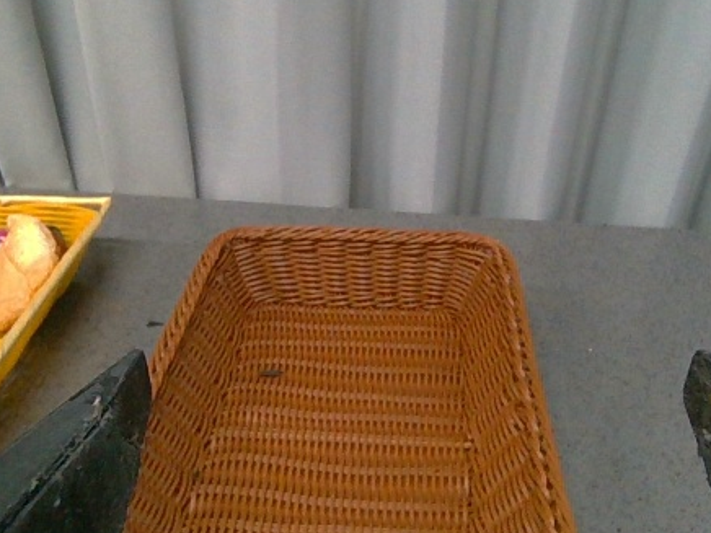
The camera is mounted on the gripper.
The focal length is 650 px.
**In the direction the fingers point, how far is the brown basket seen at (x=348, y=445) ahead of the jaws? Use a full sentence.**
To be level with the brown basket seen at (x=348, y=445), the gripper must still advance 0.212 metres.

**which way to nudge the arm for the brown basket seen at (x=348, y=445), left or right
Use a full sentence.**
To bring the tool in line with the brown basket seen at (x=348, y=445), nudge it left.

